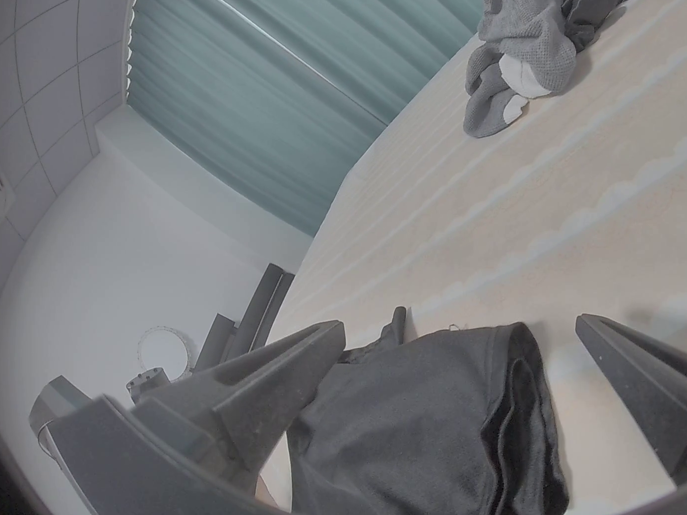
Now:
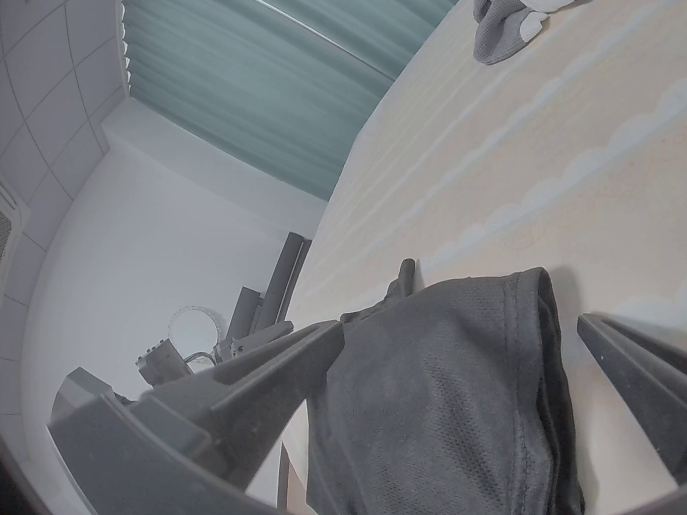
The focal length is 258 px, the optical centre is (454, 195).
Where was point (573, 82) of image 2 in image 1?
[541, 171]
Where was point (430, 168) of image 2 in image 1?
[421, 226]
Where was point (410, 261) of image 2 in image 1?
[402, 309]
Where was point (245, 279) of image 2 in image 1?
[221, 306]
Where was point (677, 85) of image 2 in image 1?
[615, 188]
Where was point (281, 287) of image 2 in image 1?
[257, 319]
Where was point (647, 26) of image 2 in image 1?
[602, 130]
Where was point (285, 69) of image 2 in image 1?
[282, 102]
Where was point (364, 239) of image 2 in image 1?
[355, 283]
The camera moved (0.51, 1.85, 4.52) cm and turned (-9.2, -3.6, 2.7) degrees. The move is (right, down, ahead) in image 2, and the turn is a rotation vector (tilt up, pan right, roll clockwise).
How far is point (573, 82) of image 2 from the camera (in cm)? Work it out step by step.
Match in image 1: (541, 171)
Lens distortion: too large to triangulate
Estimated depth ≈ 15.1 cm
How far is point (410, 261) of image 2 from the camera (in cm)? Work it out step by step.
Match in image 1: (402, 309)
Lens distortion: too large to triangulate
Estimated depth ≈ 21.0 cm
